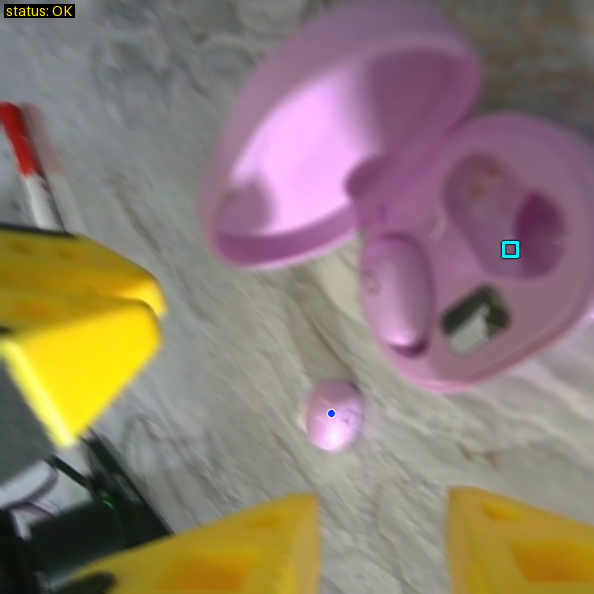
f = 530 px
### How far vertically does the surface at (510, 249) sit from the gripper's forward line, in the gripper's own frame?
That's 4.5 centimetres up, gripper frame.

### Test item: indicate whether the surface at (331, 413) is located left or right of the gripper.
I'm going with left.

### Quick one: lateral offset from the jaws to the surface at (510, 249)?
It comes to 2.1 centimetres to the right.

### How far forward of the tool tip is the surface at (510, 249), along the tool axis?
Roughly 1.3 centimetres.

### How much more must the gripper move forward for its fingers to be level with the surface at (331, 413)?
Roughly 5.2 centimetres ahead of the tips.

